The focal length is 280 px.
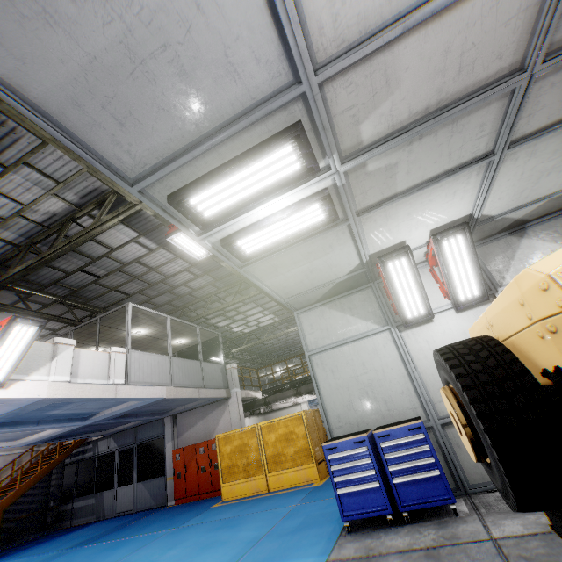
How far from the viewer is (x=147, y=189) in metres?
2.93

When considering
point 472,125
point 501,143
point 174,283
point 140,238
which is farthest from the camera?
point 174,283

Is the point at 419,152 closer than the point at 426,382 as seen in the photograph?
Yes

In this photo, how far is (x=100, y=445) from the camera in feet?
52.4

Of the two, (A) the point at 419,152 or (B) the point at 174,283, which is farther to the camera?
(B) the point at 174,283

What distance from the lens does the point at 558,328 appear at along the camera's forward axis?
132 centimetres

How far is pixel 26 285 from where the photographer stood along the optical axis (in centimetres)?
1137

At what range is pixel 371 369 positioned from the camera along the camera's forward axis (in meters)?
5.79

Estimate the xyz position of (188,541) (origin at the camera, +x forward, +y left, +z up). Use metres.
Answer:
(6.80, 2.24, -6.30)

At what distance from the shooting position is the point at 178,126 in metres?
2.45

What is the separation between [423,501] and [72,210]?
11.2m

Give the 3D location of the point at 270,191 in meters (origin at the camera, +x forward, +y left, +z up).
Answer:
(3.23, 0.12, 1.02)

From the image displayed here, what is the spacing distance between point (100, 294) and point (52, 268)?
8.59 ft

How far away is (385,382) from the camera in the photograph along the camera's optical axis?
561cm

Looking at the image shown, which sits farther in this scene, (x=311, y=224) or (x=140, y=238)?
(x=140, y=238)

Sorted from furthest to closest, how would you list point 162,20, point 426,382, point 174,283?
point 174,283, point 426,382, point 162,20

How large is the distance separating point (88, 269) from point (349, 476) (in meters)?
11.8

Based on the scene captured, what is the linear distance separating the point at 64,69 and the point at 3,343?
21.3 ft

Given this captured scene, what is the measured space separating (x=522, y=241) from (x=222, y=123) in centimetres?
611

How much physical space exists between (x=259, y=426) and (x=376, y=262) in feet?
28.1

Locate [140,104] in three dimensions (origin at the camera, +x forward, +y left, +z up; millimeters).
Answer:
(2234, 1114, 1400)

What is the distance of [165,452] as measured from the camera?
14.2 metres

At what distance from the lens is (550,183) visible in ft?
15.2
